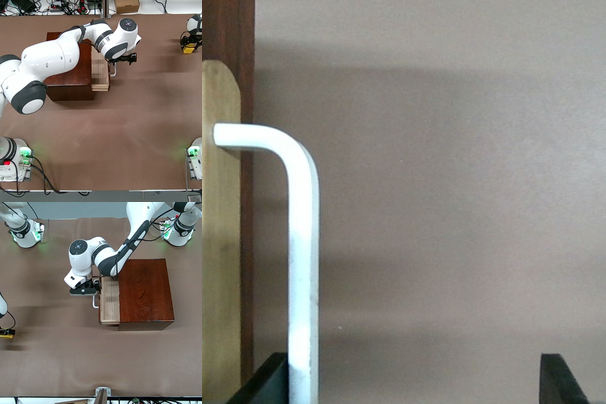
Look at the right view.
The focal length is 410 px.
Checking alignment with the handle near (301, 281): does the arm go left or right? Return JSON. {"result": "left"}
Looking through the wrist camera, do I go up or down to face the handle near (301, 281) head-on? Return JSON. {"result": "up"}
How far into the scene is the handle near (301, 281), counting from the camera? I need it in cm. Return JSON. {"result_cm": 13.4}
